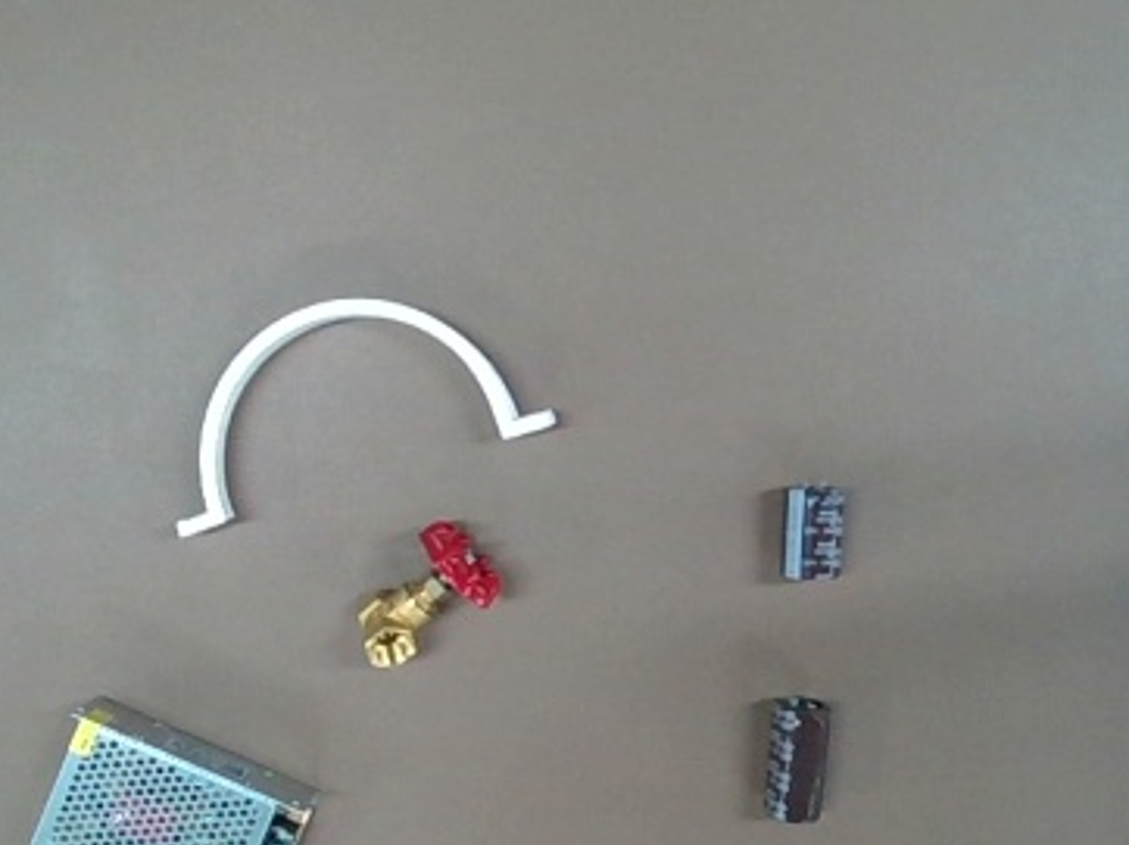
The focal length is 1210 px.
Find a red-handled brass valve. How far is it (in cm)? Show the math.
Pixel: (394, 612)
Opposite edges: (363, 629), (478, 553)
Size in the image = sqrt((478 - 363)**2 + (629 - 553)**2) = 138 px
Real size ~ 7.3 cm
Depth = focal length * real size / size in the image = 1210 * 7.3 / 138 = 64.0 cm
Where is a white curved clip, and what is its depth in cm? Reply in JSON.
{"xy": [332, 313], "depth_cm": 61.4}
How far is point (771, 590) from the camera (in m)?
0.65
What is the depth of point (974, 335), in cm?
62.9
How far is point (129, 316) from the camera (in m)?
0.63
